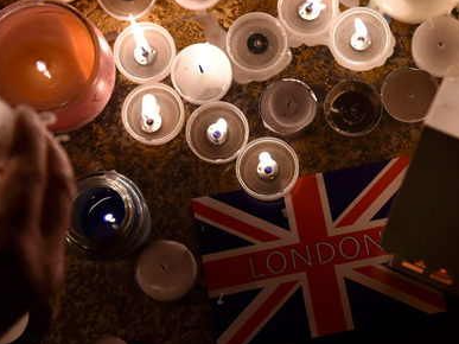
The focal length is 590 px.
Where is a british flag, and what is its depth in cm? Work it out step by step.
Pixel: (305, 260)
Edges: (208, 281), (378, 243)
Size in pixels = √((378 − 208)² + (281 − 243)²) = 174 px
Actual size ≈ 11.0 cm
Distance = focal length × actual size ÷ size in pixels = 590 × 11.0 ÷ 174 = 37.3 cm
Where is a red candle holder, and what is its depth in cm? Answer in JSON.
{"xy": [46, 62], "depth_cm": 36.6}
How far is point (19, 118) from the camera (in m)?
0.25
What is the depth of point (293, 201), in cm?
38.0
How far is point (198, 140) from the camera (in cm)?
38.4
